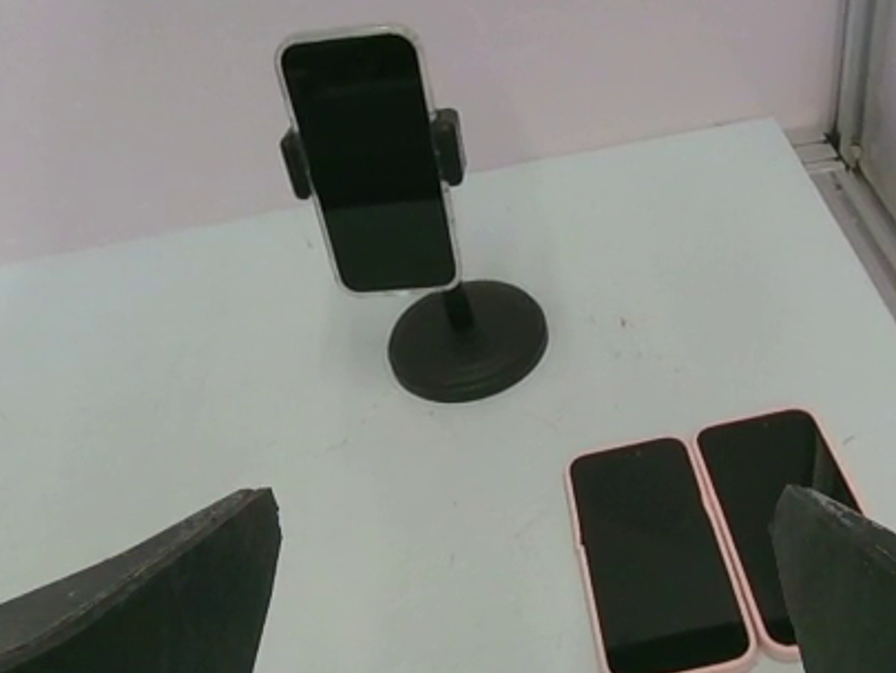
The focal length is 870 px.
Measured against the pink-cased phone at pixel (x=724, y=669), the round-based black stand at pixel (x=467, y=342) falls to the left in the image.
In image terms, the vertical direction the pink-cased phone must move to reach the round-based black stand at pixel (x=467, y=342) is up.
